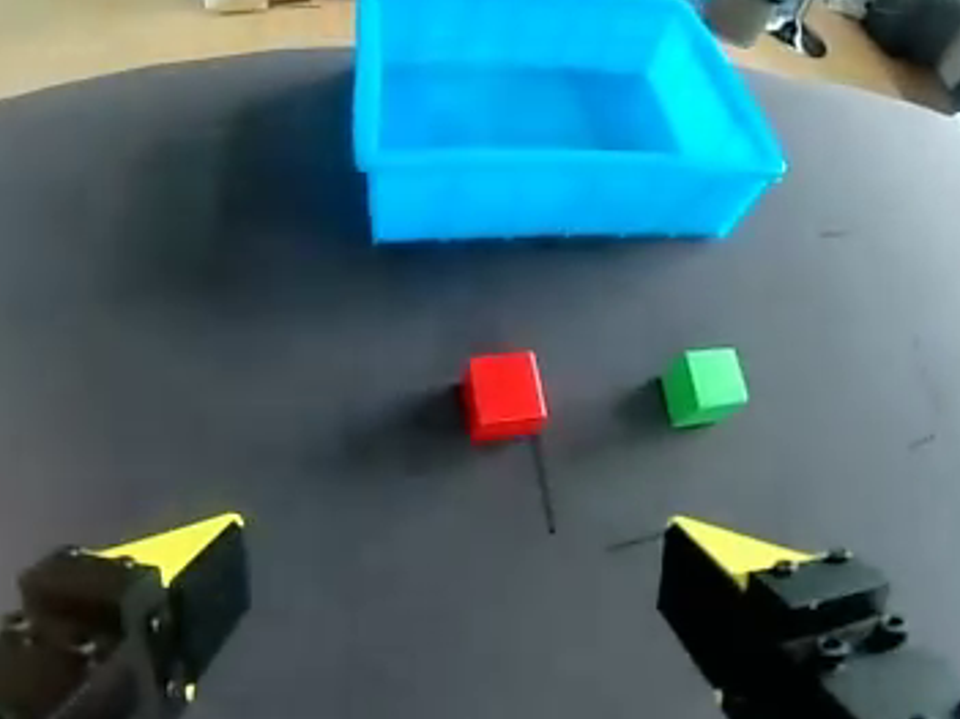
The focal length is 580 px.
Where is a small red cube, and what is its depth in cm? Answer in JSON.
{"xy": [501, 386], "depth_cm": 24.0}
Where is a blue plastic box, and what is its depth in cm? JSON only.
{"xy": [526, 105], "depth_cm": 35.8}
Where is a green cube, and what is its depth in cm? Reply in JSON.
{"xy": [704, 384], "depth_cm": 25.1}
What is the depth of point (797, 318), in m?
0.309
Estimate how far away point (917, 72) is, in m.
1.897
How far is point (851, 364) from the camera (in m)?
0.298
